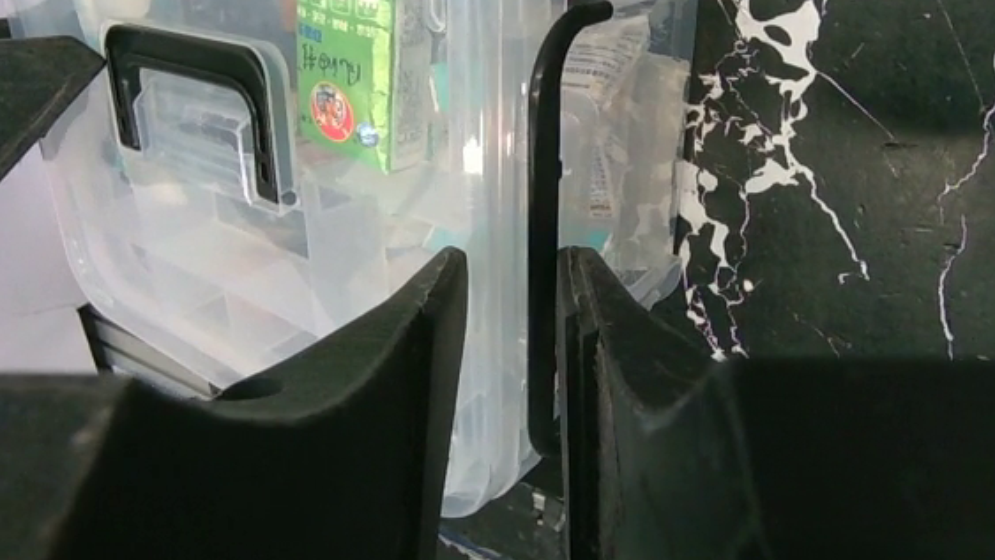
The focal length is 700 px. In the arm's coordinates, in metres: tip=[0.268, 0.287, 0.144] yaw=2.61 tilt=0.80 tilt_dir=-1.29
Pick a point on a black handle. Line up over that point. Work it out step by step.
Black handle: pixel (212, 60)
Where the gripper would land: (516, 256)
Gap right in the picture ~ -0.091 m
Gap up in the picture ~ 0.033 m
Picture right, in the arm's axes = (cos(yaw), sin(yaw)) = (cos(2.61), sin(2.61)) = (-0.862, 0.507)
Picture up, in the arm's axes = (-sin(yaw), cos(yaw)) = (-0.507, -0.862)
Move = gap right * picture right + gap up * picture up = -0.091 * (-0.862, 0.507) + 0.033 * (-0.507, -0.862) = (0.062, -0.075) m
Goal = tip + move = (0.268, 0.287) + (0.062, -0.075) = (0.330, 0.212) m
Distance to move = sqrt(0.062**2 + (-0.075)**2) = 0.097 m
Lined up before the move (within 0.02 m)? 0.097 >= 0.02, so no
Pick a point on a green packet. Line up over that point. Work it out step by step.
Green packet: pixel (361, 32)
Where the gripper would land: (516, 256)
Gap right in the picture ~ -0.041 m
Gap up in the picture ~ 0.044 m
Picture right, in the arm's axes = (cos(yaw), sin(yaw)) = (cos(2.61), sin(2.61)) = (-0.862, 0.507)
Picture up, in the arm's axes = (-sin(yaw), cos(yaw)) = (-0.507, -0.862)
Move = gap right * picture right + gap up * picture up = -0.041 * (-0.862, 0.507) + 0.044 * (-0.507, -0.862) = (0.013, -0.059) m
Goal = tip + move = (0.268, 0.287) + (0.013, -0.059) = (0.281, 0.228) m
Distance to move = sqrt(0.013**2 + (-0.059)**2) = 0.060 m
Lined up before the move (within 0.02 m)? 0.060 >= 0.02, so no
